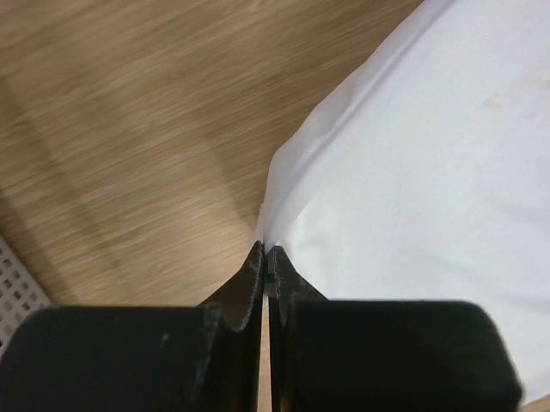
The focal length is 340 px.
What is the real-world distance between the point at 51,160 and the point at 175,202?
92mm

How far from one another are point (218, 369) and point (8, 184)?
28.4 centimetres

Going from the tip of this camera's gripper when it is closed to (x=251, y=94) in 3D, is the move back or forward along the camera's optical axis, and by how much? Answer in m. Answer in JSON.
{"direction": "forward", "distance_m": 0.084}

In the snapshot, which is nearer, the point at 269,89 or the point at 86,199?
the point at 269,89

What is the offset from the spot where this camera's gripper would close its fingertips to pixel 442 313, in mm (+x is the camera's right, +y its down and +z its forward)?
(20, -8, -115)

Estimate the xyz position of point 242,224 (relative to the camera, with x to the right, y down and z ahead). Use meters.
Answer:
(-0.026, 0.013, 0.267)

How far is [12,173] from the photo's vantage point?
0.796ft

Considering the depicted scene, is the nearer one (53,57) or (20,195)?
(53,57)

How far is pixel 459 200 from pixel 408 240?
0.05 metres

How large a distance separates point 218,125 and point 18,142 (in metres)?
0.14

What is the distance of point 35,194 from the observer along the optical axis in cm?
24.9

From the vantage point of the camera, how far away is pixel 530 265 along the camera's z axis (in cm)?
27.3

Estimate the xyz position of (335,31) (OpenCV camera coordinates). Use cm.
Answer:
(4.0, -11.7, 22.2)

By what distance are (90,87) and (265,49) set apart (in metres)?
0.12

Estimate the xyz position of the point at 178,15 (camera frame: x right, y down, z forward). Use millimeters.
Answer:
(-62, -123, 213)

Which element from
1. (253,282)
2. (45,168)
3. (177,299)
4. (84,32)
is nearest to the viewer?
(253,282)

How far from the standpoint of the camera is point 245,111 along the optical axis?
0.776 ft

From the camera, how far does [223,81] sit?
0.23 m

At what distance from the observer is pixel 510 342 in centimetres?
29.2

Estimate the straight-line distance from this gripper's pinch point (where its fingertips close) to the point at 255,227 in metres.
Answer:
0.12

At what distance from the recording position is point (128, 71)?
223 mm

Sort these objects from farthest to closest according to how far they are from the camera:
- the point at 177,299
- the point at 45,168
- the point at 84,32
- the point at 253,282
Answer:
the point at 177,299 → the point at 45,168 → the point at 84,32 → the point at 253,282

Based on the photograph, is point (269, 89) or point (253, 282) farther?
point (269, 89)

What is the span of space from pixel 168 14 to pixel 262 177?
12.3cm

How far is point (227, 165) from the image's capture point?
250mm

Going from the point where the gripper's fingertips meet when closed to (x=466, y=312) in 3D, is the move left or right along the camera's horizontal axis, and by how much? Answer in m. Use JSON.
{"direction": "right", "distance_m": 0.023}

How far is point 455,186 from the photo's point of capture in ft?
0.80
